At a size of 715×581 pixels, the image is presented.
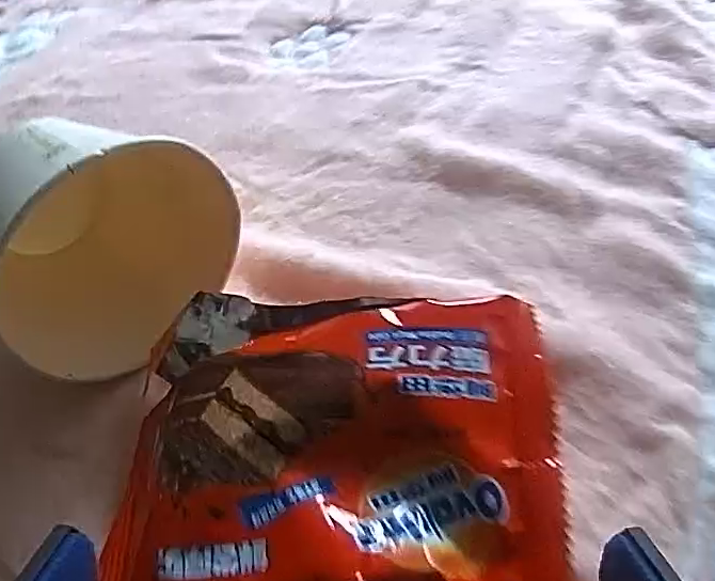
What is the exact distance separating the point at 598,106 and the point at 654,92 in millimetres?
29

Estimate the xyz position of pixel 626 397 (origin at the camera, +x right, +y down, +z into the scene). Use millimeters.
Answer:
(69, 26, 156)

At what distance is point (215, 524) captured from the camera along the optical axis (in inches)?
5.19

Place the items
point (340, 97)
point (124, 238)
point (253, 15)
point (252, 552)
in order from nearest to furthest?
point (252, 552) < point (124, 238) < point (340, 97) < point (253, 15)

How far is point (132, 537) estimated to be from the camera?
135 mm

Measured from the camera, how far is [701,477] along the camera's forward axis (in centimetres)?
13.9

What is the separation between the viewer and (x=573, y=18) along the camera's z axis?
28.5 cm

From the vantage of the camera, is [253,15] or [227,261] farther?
[253,15]

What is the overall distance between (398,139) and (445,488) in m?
0.144

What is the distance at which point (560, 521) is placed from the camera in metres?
0.129

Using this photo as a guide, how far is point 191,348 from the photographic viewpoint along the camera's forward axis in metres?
0.162

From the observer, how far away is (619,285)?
7.11 inches

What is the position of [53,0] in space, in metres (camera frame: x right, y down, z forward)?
(-0.246, -0.244, 0.463)

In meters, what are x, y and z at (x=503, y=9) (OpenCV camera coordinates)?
(0.072, -0.141, 0.301)

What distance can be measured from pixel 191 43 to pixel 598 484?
30.0 cm

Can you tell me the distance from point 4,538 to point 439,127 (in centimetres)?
20.1

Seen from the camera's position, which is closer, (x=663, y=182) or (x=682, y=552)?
(x=682, y=552)

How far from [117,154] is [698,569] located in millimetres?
171

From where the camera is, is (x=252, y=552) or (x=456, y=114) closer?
(x=252, y=552)

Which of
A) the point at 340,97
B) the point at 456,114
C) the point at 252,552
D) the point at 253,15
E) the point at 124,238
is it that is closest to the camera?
the point at 252,552

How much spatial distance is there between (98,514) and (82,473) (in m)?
0.015

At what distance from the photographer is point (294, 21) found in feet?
1.077

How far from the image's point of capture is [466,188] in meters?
0.216
